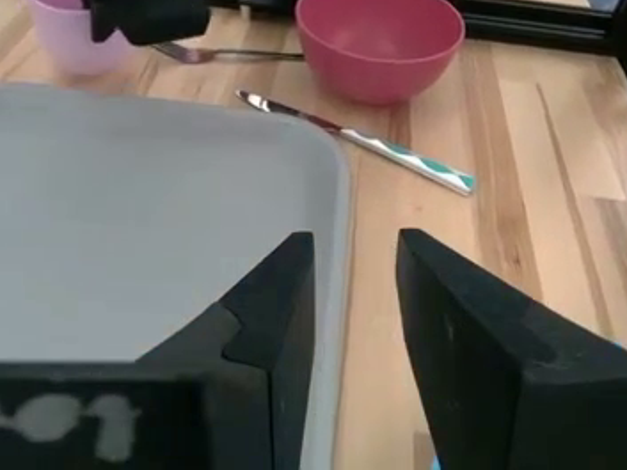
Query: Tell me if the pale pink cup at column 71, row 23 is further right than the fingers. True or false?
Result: false
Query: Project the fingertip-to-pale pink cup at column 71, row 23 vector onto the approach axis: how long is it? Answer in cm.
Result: about 38.2 cm
